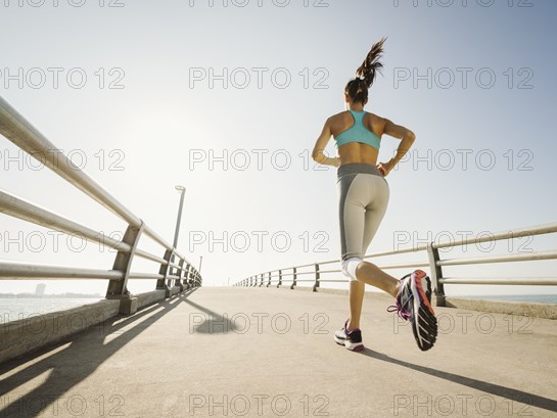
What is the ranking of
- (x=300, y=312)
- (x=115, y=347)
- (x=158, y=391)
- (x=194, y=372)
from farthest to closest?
(x=300, y=312)
(x=115, y=347)
(x=194, y=372)
(x=158, y=391)

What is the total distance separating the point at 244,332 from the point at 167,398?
5.23 ft

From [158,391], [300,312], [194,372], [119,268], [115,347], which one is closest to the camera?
[158,391]

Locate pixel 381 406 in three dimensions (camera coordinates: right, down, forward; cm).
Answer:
(48, 92, 139)

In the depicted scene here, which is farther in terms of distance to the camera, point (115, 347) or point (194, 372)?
point (115, 347)

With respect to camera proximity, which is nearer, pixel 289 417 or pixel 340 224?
pixel 289 417

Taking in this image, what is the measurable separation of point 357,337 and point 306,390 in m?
1.05

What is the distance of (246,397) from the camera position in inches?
58.8

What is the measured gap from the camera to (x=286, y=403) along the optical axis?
4.70ft

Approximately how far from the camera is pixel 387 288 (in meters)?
1.87

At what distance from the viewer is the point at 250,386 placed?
1619 millimetres

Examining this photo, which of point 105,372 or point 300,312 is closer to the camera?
point 105,372

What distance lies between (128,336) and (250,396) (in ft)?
5.48

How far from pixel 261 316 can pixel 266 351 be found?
176 cm

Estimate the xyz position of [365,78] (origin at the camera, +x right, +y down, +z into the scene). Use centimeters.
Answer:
(90, -134, 312)

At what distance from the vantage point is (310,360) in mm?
2119

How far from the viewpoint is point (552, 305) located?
3576mm

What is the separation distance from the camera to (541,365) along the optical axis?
2036 mm

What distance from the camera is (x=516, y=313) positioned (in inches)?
153

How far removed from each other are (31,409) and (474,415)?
1929mm

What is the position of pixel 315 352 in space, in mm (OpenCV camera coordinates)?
(291, 1117, 2347)

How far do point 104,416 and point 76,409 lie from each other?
0.52ft

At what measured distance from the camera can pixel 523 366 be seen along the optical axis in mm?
2023
